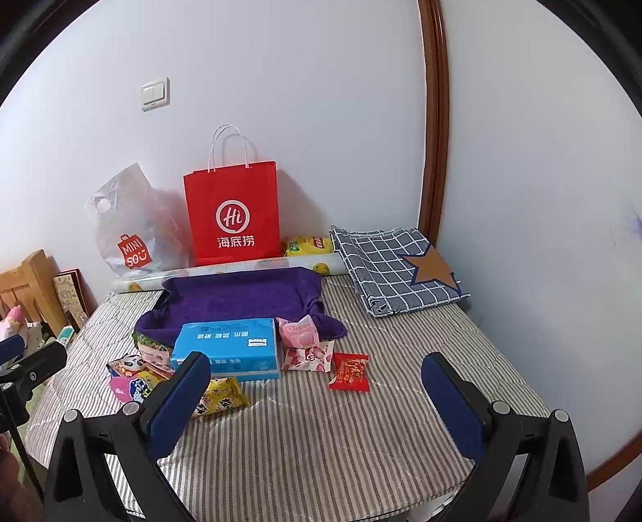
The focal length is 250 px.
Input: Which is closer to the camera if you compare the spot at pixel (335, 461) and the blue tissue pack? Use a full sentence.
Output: Comparing the spot at pixel (335, 461) with the blue tissue pack, the nearer to the camera is the spot at pixel (335, 461).
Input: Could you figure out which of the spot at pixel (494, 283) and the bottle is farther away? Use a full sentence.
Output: I can't tell, because I don't see any bottle.
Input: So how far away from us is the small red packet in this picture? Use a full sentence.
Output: The range from the camera to the small red packet is 33.0 cm.
